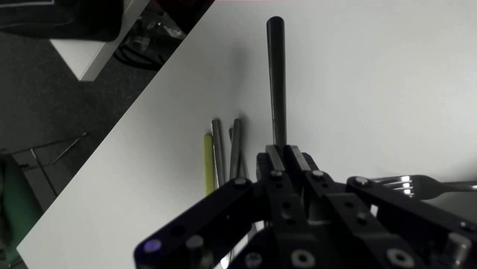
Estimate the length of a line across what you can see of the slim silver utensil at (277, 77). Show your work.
Real size: about 8.7 cm
Endpoints: (275, 16), (280, 146)
Apparent size = sqrt((280 - 275)^2 + (146 - 16)^2) = 130 px
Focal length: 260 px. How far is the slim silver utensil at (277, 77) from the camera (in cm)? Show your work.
Distance from the camera = focal length * real size / apparent size = 260 * 8.7 / 130 = 17.4 cm
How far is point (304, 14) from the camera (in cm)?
26.5
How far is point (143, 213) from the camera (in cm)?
39.6
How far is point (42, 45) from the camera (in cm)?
146.1
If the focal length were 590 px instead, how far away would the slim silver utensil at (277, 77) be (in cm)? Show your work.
Distance from the camera = focal length * real size / apparent size = 590 * 8.7 / 130 = 39.5 cm
